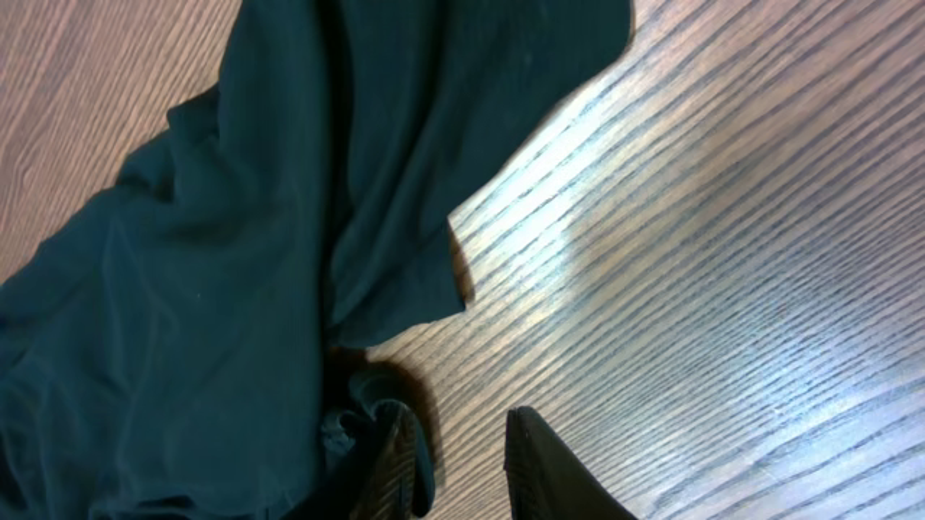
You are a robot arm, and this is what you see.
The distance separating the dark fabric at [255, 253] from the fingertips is 7 inches.
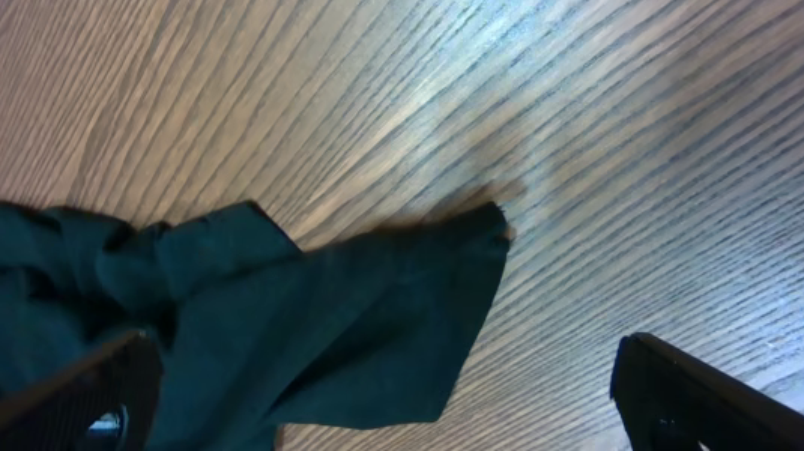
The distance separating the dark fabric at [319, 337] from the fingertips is 6 inches.
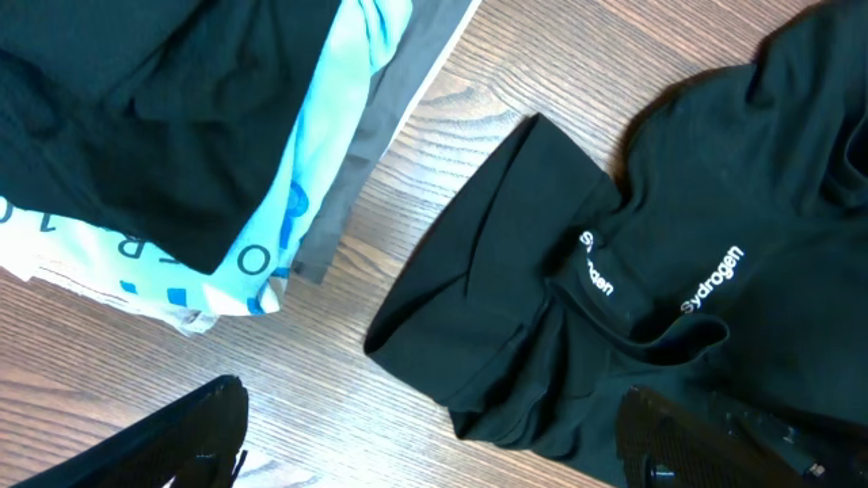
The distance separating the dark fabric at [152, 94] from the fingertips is 6 inches.
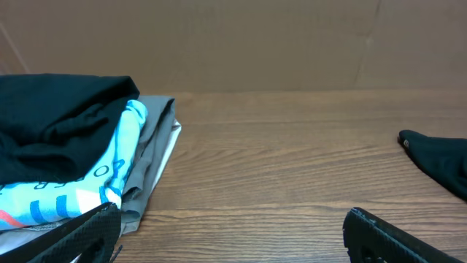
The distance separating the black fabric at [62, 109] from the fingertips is 11 inches.
